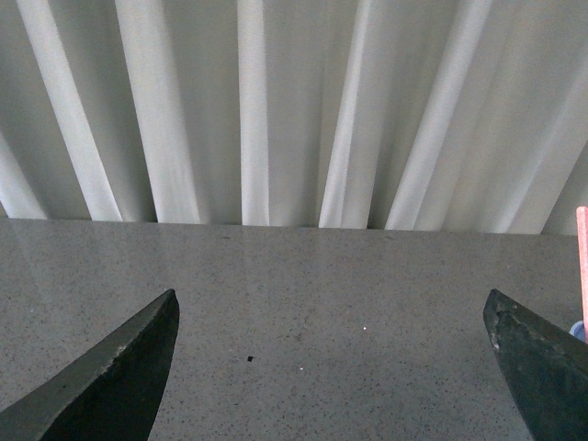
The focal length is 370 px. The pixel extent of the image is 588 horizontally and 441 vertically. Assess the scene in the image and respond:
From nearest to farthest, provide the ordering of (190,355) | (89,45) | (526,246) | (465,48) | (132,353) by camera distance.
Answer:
1. (132,353)
2. (190,355)
3. (465,48)
4. (89,45)
5. (526,246)

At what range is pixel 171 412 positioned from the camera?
358 mm

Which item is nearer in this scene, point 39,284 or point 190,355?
point 190,355

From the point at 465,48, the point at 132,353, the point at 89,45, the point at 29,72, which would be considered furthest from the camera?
the point at 29,72

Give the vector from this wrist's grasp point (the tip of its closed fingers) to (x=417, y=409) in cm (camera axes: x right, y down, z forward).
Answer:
(11.6, 16.3, 26.3)

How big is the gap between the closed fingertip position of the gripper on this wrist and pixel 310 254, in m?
0.486

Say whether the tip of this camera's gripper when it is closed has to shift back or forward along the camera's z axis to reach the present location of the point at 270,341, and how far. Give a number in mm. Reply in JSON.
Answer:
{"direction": "forward", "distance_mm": 334}

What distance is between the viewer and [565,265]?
1.888 feet

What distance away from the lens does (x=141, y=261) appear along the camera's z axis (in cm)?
56.2

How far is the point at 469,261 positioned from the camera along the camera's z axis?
0.580 metres

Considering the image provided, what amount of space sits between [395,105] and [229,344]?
41.1 cm

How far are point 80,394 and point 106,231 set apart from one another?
0.643 meters

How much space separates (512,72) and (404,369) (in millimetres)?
434

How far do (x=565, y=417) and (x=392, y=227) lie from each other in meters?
0.593

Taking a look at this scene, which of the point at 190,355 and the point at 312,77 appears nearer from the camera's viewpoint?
the point at 190,355

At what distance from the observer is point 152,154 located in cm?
57.5

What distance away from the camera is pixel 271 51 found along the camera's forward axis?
0.484 metres

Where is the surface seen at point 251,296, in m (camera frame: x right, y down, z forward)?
(-0.057, 0.096, 0.500)

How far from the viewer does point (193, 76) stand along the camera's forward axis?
522 millimetres

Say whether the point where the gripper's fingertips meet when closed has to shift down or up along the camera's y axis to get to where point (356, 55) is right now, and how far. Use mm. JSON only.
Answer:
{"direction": "up", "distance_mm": 239}

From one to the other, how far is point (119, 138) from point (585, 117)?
69.9cm

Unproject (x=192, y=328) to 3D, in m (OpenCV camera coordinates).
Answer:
(-0.124, 0.126, 0.450)

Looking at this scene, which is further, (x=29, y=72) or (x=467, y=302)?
(x=29, y=72)

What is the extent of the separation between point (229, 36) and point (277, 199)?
0.836 feet

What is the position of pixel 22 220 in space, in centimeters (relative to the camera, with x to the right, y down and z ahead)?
(-49.6, -1.1, 66.5)

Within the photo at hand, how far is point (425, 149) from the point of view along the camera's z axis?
545mm

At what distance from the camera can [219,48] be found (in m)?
0.513
